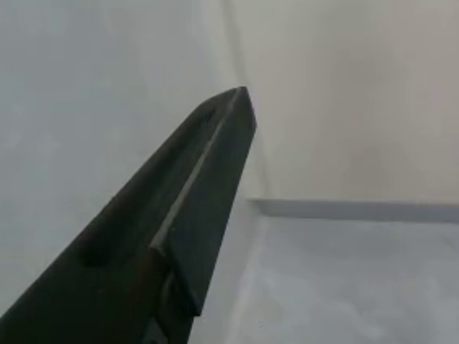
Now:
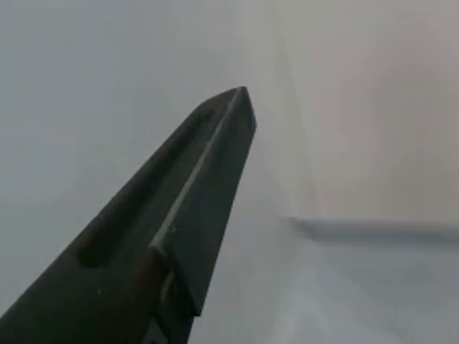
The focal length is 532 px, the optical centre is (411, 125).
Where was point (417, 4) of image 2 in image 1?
[368, 4]
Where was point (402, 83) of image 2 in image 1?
[354, 76]
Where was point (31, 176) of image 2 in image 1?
[18, 190]
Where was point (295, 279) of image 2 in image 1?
[251, 256]
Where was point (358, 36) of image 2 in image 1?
[312, 33]
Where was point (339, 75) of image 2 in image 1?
[293, 68]
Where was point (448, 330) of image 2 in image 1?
[396, 296]
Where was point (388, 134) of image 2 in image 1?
[340, 121]
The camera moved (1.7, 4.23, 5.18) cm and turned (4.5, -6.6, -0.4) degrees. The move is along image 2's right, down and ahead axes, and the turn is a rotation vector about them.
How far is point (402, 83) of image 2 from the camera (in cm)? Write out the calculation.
Match in image 1: (354, 76)
Lens distortion: small
Without the rotation = (354, 76) rotated by (-4.5, 6.6, 0.4) degrees = (416, 118)
Shift in y = 118 − 83 = 35 px
Pixels from centre = 118 − 125 = -7 px
Depth = (focal length × move down − pixels from centre × move ahead) / shift = (532 × 4.23 − (-7) × 5.18) / 35 = (2250.36 − (-36.26)) / 35 = 2286.62 / 35 = 65.3 cm
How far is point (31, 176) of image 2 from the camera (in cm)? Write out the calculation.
Match in image 1: (18, 190)
Lens distortion: small
Without the rotation = (18, 190) rotated by (-4.5, 6.6, 0.4) degrees = (101, 224)
Shift in x = 101 − 31 = 70 px
Pixels from centre = 101 − 411 = -310 px
Depth = (focal length × move right − pixels from centre × move ahead) / shift = (532 × 1.7 − (-310) × 5.18) / 70 = (904.4 − (-1605.8)) / 70 = 2510.2 / 70 = 35.9 cm
